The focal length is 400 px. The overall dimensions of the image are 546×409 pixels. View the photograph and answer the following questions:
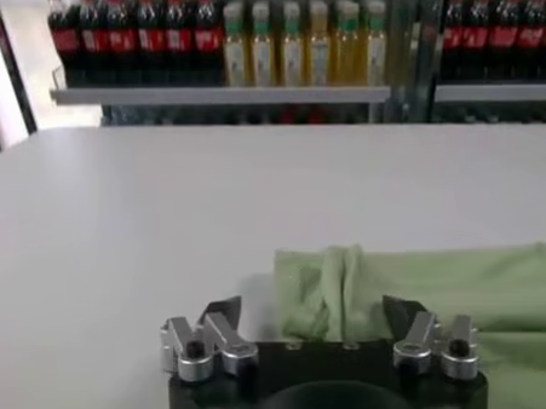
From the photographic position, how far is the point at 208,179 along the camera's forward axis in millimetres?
417

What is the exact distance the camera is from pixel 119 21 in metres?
0.99

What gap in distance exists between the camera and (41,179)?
1.390ft

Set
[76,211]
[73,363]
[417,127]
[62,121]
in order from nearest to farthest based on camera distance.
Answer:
[73,363], [76,211], [417,127], [62,121]

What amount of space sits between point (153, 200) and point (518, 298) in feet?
1.00

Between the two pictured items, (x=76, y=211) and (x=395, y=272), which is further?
(x=76, y=211)

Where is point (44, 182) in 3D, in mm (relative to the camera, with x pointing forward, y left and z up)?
(418, 234, 23)

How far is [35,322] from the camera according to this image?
0.812 feet

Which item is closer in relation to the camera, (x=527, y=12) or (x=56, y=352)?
(x=56, y=352)

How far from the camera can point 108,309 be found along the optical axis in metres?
0.26

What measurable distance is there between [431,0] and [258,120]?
60.7cm

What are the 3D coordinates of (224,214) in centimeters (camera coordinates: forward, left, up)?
(35.4, 4.2, -0.9)

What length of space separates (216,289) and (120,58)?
950 millimetres

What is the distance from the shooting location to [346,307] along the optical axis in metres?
0.25

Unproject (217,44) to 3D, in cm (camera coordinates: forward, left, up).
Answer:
(101.7, 14.0, 40.7)

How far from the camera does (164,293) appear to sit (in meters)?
0.27

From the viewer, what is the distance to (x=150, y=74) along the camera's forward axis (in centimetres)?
106.3

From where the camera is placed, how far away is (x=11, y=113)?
1795 millimetres

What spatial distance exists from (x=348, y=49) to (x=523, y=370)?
0.95 metres

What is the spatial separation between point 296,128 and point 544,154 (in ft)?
1.02

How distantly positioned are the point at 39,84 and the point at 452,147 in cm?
174.0

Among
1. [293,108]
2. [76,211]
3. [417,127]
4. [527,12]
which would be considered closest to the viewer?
[76,211]

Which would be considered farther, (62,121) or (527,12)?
(62,121)
